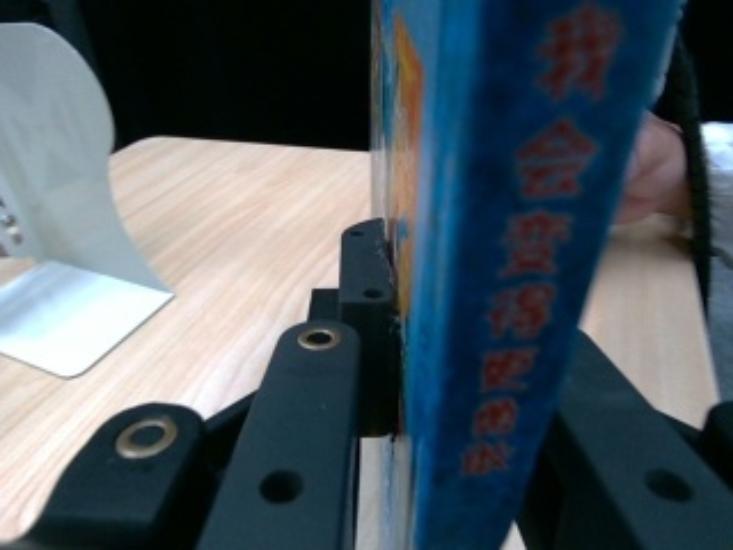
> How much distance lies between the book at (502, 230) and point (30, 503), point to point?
27 cm
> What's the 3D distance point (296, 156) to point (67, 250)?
25 cm
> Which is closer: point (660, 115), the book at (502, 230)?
the book at (502, 230)
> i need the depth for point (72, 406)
27 cm
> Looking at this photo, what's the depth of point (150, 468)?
6 cm
